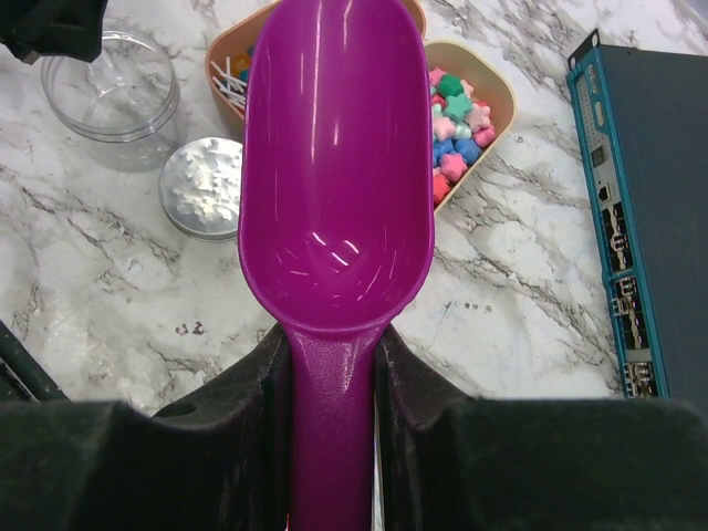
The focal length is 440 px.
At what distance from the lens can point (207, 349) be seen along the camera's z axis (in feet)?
1.039

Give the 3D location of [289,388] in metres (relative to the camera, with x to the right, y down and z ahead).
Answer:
(-0.017, 0.029, 0.106)

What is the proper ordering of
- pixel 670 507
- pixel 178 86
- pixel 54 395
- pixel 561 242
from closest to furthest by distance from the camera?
1. pixel 670 507
2. pixel 54 395
3. pixel 178 86
4. pixel 561 242

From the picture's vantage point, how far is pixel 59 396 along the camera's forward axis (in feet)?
0.963

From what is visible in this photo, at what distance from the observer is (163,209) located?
33.6 centimetres

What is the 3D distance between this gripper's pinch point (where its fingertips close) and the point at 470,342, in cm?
23.0

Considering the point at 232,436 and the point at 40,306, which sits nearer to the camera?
the point at 232,436

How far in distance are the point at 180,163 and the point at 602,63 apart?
381 millimetres

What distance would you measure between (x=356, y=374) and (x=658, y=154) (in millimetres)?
393

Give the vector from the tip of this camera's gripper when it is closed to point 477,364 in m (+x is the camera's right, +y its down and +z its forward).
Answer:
(0.103, 0.058, 0.200)

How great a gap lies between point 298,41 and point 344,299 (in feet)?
0.293

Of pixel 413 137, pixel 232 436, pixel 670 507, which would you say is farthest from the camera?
pixel 413 137

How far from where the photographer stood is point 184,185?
340 mm

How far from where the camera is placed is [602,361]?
1.212 ft

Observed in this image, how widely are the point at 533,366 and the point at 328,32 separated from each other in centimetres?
30.7

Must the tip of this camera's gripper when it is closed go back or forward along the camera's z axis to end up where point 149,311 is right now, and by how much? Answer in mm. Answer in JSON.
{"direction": "forward", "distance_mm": 167}

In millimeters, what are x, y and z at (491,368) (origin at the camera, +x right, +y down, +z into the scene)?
(109, 81, 351)

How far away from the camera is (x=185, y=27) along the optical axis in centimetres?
37.4

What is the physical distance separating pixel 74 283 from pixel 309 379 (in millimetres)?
274

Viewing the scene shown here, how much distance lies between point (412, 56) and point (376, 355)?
9.7cm

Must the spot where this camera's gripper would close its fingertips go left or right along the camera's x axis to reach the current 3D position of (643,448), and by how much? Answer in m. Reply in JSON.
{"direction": "right", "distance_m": 0.027}

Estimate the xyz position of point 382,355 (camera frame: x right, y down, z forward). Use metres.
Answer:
(0.006, 0.021, 0.105)

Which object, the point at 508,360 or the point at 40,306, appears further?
the point at 508,360

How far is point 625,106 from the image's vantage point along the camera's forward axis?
0.383 meters

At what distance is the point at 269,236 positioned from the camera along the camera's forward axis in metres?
0.139

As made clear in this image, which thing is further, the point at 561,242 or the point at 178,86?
the point at 561,242

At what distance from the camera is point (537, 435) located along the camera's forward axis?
0.032m
